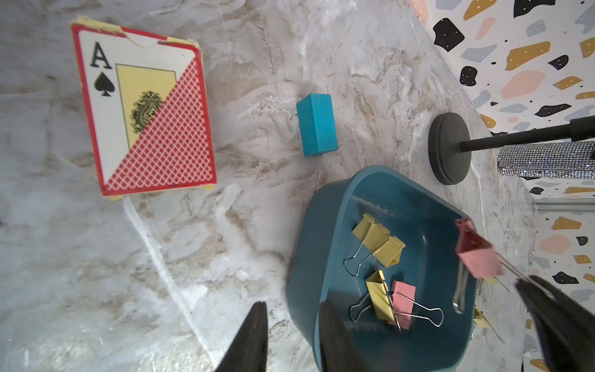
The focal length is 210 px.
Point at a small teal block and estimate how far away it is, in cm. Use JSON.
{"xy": [315, 107], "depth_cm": 19.1}
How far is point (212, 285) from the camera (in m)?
0.167
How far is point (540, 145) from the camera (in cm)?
24.9
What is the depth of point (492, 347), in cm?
44.5
